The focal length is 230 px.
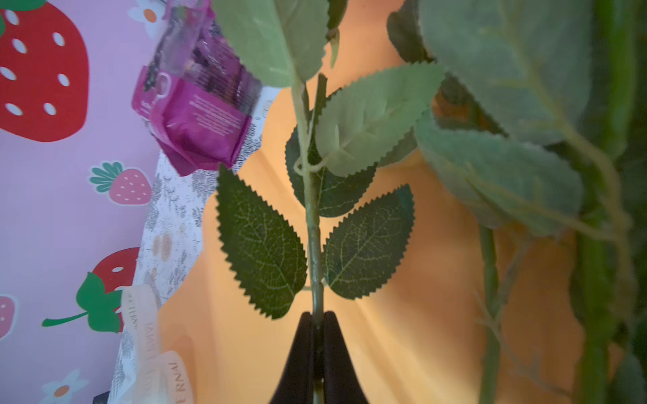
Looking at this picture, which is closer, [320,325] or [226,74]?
[320,325]

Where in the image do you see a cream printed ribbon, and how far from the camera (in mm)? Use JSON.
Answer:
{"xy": [143, 322], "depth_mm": 299}

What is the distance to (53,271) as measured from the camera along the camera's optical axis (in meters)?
0.36

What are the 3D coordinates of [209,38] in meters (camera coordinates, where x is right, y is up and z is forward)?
(-0.087, 0.118, 0.180)

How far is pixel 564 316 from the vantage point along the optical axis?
8.1 centimetres

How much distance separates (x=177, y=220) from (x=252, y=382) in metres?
0.22

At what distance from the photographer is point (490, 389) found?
91 millimetres

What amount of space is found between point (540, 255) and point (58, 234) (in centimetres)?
57.1

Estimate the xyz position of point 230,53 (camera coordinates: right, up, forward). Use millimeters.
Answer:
(-74, 111, 187)

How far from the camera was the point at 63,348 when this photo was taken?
1.297 ft

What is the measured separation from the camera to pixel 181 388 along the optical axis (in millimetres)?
225

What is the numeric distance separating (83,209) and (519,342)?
0.55 m

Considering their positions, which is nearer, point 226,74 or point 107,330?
point 226,74

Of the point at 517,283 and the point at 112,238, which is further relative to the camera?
the point at 112,238

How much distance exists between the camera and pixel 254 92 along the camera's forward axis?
214 millimetres

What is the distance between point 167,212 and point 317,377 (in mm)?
343

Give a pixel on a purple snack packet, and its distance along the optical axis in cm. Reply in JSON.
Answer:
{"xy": [199, 115], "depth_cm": 18.9}

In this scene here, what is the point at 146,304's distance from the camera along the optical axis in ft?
1.03

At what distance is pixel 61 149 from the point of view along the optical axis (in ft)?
1.13
